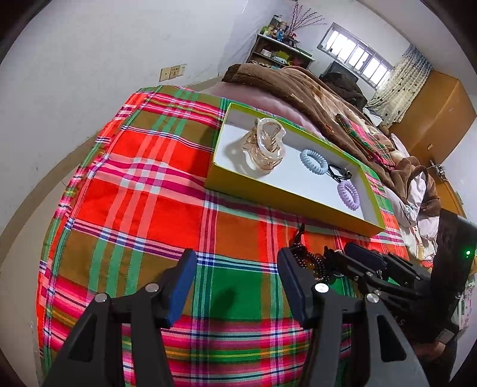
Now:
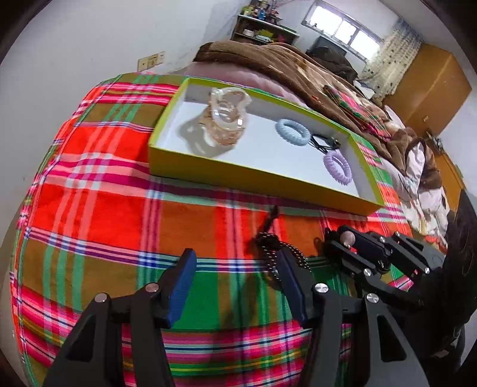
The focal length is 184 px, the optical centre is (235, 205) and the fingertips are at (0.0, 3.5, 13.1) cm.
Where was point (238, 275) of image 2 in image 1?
[276, 276]
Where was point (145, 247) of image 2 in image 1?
[203, 248]
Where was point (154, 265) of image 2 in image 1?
[211, 264]
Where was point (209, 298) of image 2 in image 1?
[255, 293]
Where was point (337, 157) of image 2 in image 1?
[348, 186]
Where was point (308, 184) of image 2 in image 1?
[326, 207]
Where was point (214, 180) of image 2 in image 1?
[257, 198]
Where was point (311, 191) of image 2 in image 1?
[328, 213]
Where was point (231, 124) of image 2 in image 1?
[273, 153]
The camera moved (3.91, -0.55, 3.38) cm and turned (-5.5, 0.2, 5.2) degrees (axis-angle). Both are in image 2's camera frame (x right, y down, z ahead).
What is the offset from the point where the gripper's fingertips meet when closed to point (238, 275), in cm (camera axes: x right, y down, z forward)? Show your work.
Match in image 1: (276, 276)
Lens distortion: too large to triangulate
Depth: about 12.7 cm
Right of the camera: about 0.2 cm
Down from the camera: about 5.1 cm
From the fingertips = (right, down, depth) - fingertips = (0.2, 5.1, 12.7) - (0.0, 3.5, 13.1) = (0.2, 1.6, -0.4) cm
Between the fingers? maybe
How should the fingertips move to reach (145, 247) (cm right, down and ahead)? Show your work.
Match in image 1: (203, 248)
Lens distortion: too large to triangulate
Depth: about 11.5 cm
Right of the camera: about -6.3 cm
Down from the camera: about 2.9 cm
From the fingertips = (right, down, depth) - fingertips = (-6.3, 2.9, 11.5) - (0.0, 3.5, 13.1) = (-6.3, -0.6, -1.6) cm
Between the fingers? no
